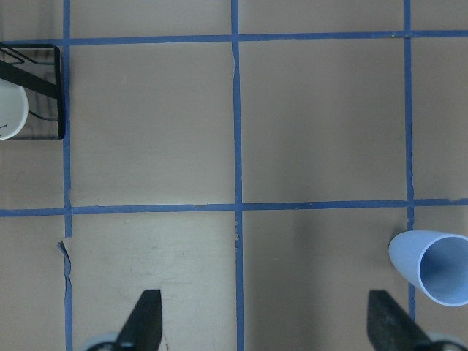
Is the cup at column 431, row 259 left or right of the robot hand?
The cup at column 431, row 259? right.
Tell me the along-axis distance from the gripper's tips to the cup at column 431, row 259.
Around 297 mm to go.
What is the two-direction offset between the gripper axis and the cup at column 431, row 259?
Move the gripper 257 mm right and 88 mm down.
